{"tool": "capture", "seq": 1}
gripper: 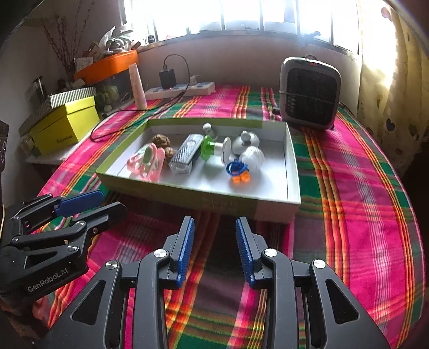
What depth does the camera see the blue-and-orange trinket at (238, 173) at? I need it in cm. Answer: Around 17.9 cm.
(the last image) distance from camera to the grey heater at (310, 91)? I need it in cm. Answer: Around 22.2 cm.
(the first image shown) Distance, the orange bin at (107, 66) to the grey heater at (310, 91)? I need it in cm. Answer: Around 61.3 cm.
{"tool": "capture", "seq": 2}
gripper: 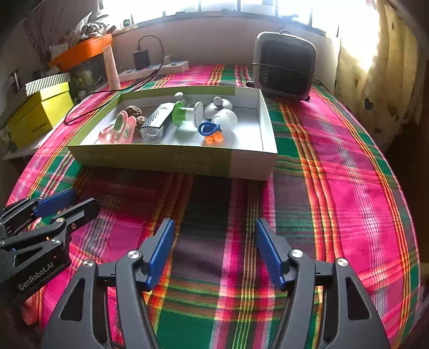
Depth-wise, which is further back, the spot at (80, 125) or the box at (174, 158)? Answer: The spot at (80, 125).
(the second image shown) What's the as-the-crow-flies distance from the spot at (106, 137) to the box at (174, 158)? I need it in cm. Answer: Around 11.8 cm.
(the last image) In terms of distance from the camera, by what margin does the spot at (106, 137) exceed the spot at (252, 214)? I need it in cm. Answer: Around 4.7 cm.
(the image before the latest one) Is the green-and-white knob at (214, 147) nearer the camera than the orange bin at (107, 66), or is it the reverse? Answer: The green-and-white knob.
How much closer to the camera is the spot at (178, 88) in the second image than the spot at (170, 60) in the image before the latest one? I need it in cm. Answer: 29.3 cm.
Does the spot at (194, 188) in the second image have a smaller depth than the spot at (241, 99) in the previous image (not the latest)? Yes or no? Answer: Yes.
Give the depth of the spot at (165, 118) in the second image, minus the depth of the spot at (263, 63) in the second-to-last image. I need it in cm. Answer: -27.6 cm.
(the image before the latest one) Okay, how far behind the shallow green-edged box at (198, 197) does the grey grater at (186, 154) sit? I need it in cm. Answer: Around 5.2 cm.
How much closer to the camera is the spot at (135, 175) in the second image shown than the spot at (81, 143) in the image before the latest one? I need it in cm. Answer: 19.2 cm.
